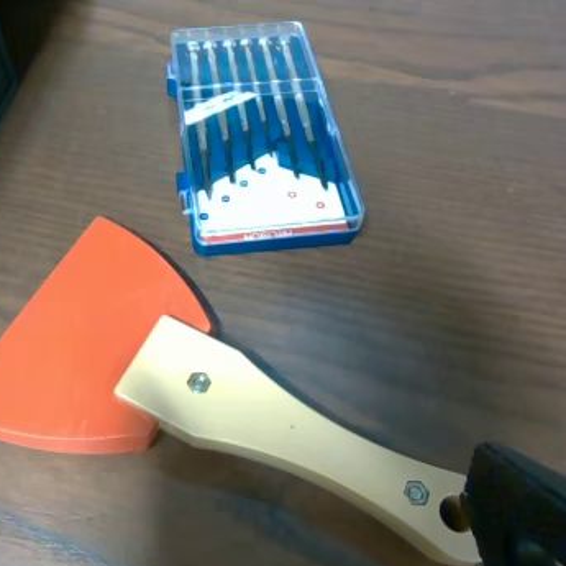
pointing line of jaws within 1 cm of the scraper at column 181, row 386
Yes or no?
No
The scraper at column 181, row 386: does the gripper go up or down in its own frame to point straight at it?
Down
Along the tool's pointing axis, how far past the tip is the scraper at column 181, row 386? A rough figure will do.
About 8 cm
